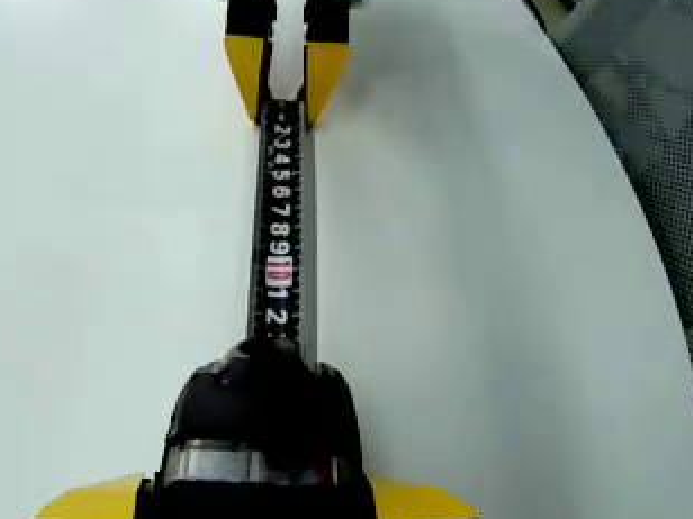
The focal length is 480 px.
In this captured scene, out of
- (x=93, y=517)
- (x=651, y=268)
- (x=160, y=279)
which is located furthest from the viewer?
(x=651, y=268)

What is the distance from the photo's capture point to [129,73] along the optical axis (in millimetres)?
268

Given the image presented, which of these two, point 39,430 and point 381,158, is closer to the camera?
point 39,430

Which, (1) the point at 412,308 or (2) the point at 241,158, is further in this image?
(2) the point at 241,158

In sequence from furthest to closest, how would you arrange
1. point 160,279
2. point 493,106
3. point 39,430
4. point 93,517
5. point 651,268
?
1. point 493,106
2. point 651,268
3. point 160,279
4. point 39,430
5. point 93,517

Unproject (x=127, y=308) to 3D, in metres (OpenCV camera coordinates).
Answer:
(-0.092, 0.022, 0.187)

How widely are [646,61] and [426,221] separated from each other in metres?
0.217

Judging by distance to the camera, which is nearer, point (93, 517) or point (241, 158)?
point (93, 517)

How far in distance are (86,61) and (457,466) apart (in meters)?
0.327

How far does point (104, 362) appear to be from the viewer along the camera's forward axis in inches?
6.84

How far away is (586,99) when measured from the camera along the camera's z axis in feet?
0.956

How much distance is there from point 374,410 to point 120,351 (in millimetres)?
105

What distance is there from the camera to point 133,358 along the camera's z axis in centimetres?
17.6

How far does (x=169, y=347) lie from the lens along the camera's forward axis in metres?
0.181

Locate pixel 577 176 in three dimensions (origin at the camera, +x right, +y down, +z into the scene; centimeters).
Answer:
(13.4, -4.6, 25.1)

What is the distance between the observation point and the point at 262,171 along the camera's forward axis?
0.737 feet

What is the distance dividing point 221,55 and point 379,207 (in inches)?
6.02

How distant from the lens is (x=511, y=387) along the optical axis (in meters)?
0.186

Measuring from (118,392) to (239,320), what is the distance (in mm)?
58

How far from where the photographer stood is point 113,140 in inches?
9.30

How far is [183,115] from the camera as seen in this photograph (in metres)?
0.249

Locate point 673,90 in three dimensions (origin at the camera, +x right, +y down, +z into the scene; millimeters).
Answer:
(222, -107, 249)

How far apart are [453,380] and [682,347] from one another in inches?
5.30
